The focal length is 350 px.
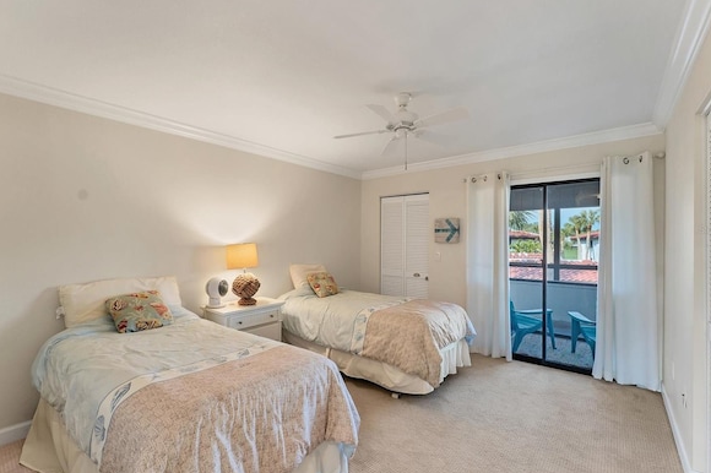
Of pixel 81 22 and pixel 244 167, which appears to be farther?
pixel 244 167

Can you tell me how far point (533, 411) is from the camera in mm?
2990

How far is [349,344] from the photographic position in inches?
135

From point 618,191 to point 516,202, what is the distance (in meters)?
1.05

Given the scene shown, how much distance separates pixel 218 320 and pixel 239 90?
2099mm

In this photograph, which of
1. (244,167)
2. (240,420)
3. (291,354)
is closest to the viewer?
(240,420)

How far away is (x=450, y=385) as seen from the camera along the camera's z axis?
348 cm

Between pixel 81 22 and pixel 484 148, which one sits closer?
pixel 81 22

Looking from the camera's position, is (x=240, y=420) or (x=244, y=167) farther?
(x=244, y=167)

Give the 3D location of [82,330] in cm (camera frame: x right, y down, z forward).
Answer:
(-197, 67, 249)

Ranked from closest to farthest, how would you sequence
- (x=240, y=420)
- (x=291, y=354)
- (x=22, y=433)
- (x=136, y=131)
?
(x=240, y=420)
(x=291, y=354)
(x=22, y=433)
(x=136, y=131)

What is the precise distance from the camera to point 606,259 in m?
3.60

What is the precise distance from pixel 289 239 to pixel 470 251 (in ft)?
7.63

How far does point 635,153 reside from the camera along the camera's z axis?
3492 millimetres

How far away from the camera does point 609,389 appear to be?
3418 mm

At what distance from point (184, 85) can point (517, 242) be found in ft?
12.9

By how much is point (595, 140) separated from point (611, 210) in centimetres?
76

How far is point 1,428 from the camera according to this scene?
2437mm

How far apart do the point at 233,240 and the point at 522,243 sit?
3462 millimetres

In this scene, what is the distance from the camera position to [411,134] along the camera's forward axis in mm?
3561

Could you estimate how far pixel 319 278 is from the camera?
4.33 meters

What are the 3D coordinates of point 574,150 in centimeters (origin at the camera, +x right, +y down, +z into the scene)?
(241, -96, 384)

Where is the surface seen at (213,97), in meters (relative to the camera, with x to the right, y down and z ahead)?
(-1.12, -1.10, 2.69)
